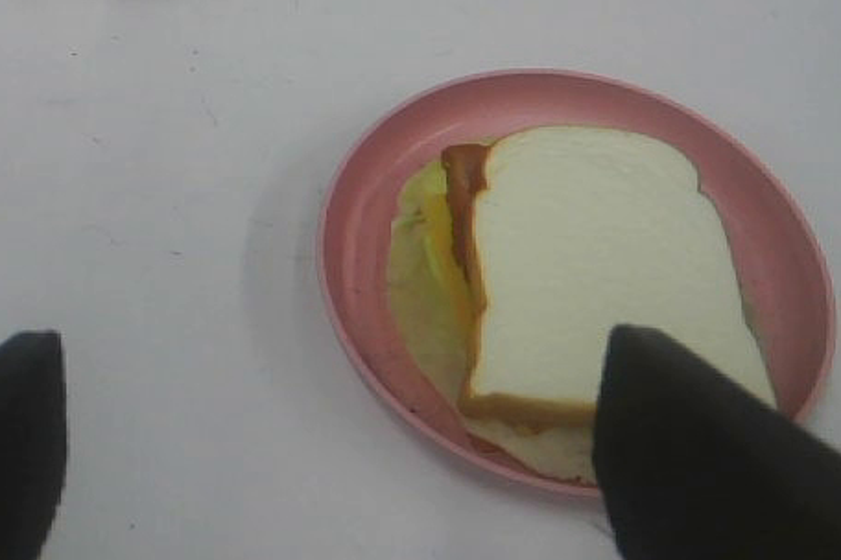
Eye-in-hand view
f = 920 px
(1) Measure the gap from the fingertips to the sandwich located at x=581, y=268.
Options: 118 mm | 54 mm | 258 mm | 565 mm
Solution: 258 mm
(2) Measure the gap from the fingertips to the round pink plate located at x=369, y=212.
Options: 305 mm | 139 mm
Solution: 305 mm
